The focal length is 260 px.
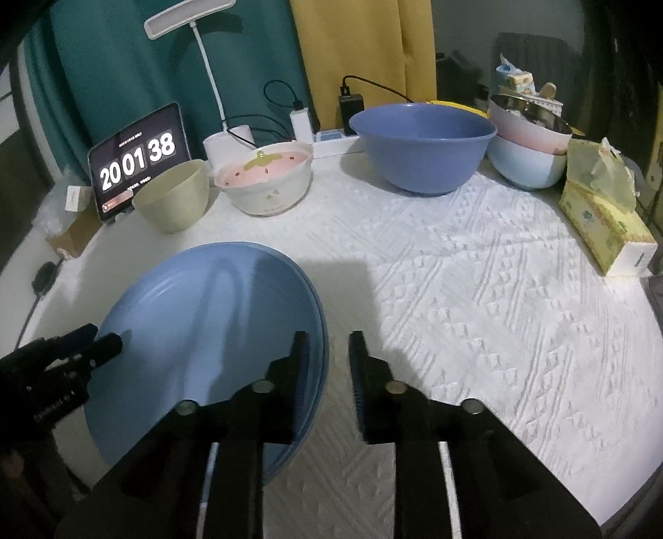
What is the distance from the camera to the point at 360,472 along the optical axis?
10.5cm

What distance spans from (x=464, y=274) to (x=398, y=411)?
0.488 ft

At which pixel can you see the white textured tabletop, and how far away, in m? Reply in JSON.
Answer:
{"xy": [476, 290], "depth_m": 0.170}

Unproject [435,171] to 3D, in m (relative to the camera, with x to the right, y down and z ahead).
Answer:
(0.101, -0.094, 0.212)

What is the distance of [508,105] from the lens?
0.22m

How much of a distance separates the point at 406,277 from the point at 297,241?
0.11 meters

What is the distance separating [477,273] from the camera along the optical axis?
18.0cm

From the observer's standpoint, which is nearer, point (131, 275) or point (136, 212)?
point (131, 275)

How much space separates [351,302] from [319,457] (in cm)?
11.0

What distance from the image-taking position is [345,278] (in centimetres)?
20.3

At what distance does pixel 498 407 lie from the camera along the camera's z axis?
0.363 ft

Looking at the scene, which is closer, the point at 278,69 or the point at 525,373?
the point at 525,373

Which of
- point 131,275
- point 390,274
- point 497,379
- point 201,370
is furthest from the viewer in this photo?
point 131,275

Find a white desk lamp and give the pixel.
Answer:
[189,18]

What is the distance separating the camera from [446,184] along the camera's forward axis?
0.749 feet

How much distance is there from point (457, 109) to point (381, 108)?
0.10 metres

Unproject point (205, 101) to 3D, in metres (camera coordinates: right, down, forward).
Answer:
(-0.229, -0.316, 0.359)

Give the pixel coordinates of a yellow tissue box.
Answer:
[607,231]

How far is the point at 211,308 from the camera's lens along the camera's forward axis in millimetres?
182

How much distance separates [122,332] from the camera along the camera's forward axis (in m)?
0.16

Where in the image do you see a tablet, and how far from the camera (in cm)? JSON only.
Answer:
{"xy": [138, 159], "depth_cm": 36.4}
